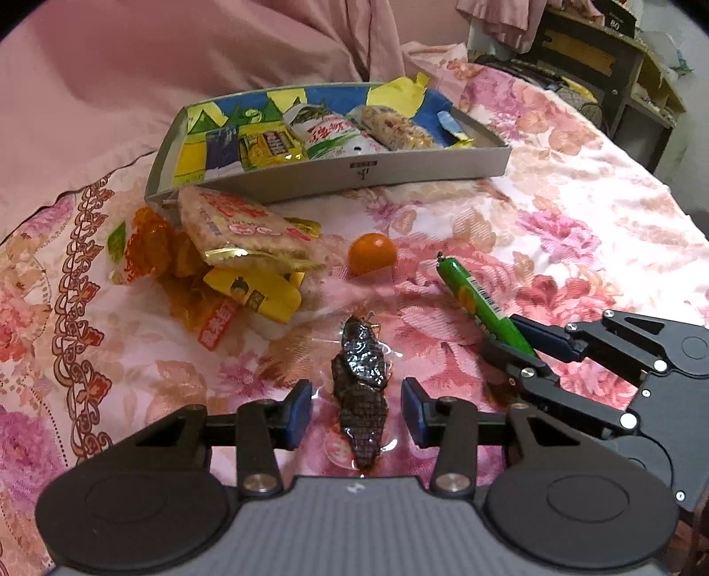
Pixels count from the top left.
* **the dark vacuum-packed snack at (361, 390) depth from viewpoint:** 143 mm
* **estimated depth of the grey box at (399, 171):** 271 mm
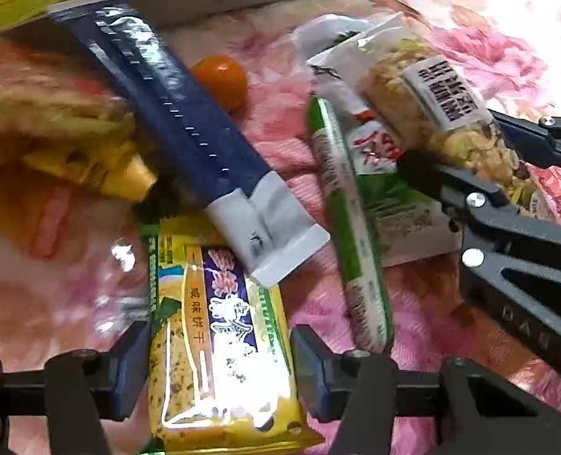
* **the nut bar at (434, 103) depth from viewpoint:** 177 mm
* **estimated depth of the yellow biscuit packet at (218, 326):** 152 mm
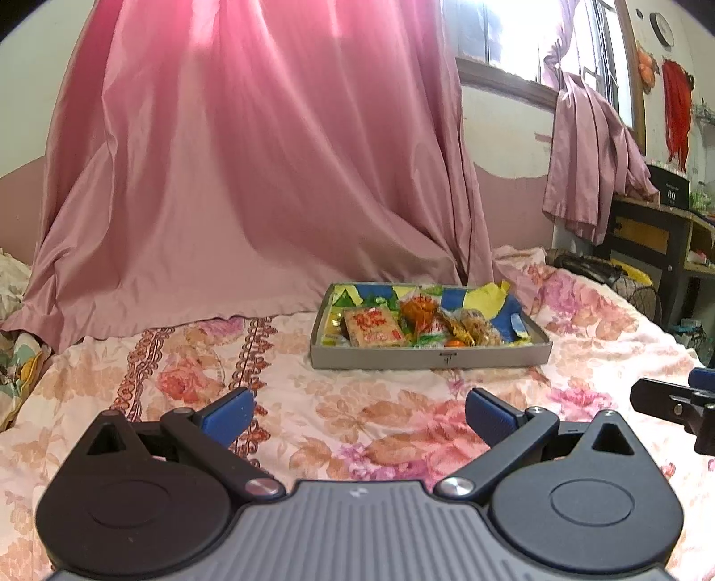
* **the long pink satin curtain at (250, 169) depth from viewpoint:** 560 mm
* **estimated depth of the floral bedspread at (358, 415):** 362 mm
